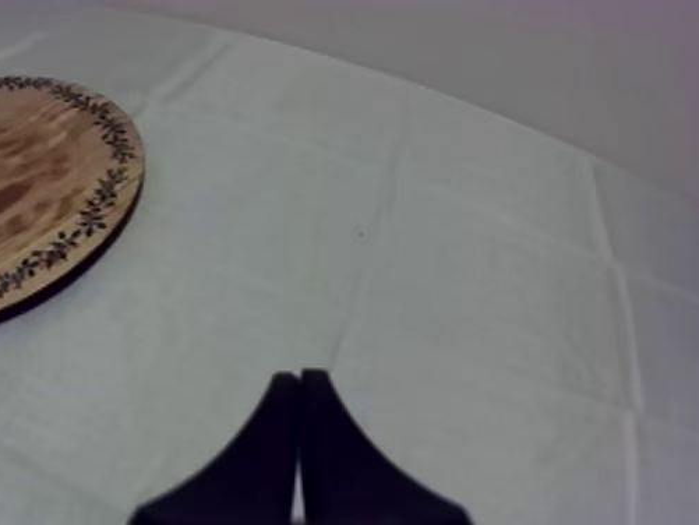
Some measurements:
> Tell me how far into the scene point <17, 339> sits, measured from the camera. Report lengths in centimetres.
26.5
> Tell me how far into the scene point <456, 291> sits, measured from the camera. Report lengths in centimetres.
38.9
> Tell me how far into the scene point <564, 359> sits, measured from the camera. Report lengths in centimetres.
37.0
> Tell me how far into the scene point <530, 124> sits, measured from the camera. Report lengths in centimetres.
61.2
